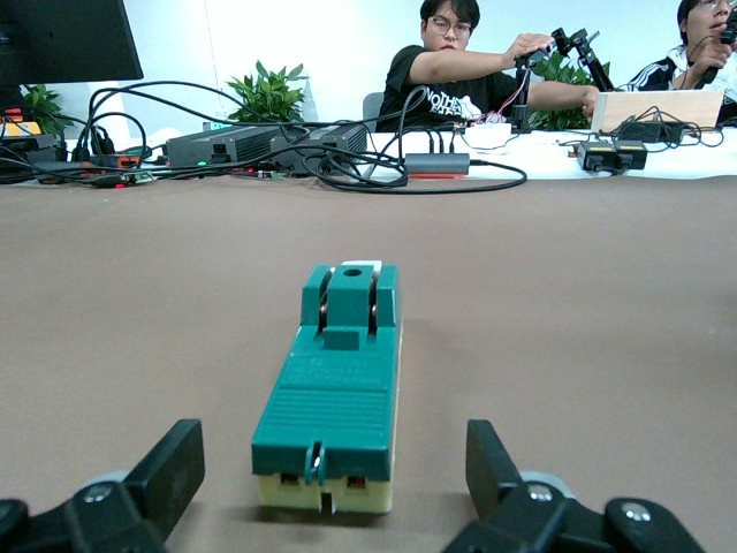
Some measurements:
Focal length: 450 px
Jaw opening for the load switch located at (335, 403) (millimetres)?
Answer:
44
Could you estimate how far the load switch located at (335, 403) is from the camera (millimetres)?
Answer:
151
